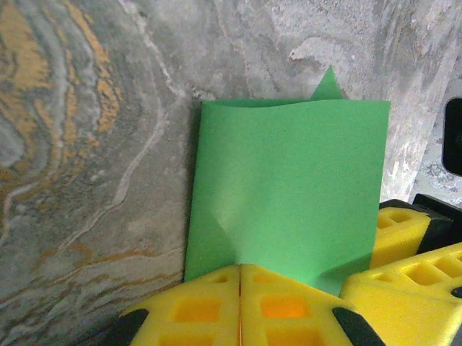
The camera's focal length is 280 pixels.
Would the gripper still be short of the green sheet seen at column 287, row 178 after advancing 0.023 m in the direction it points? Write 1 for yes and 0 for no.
0
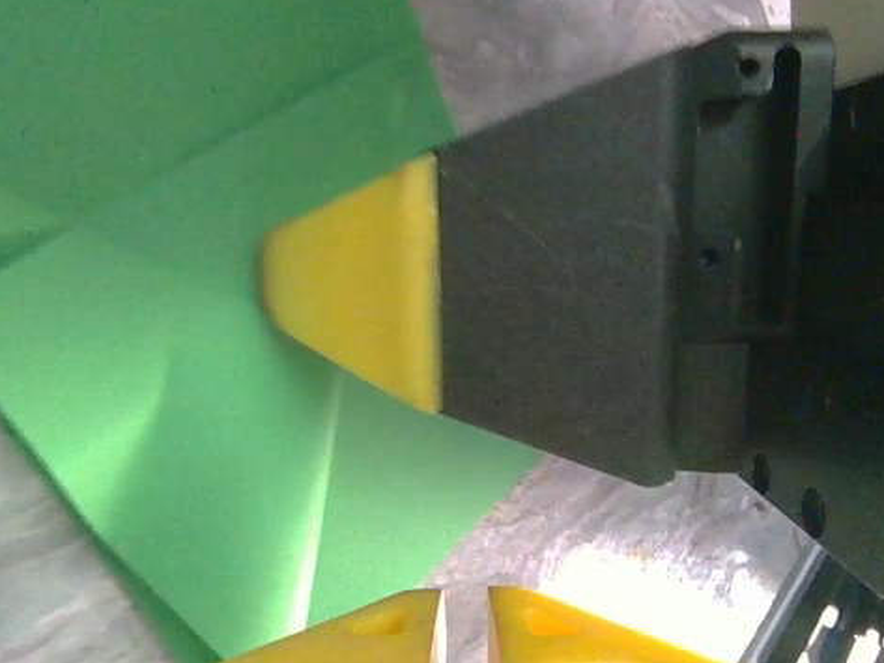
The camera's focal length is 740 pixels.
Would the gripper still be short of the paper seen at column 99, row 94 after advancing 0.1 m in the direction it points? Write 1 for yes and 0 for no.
0
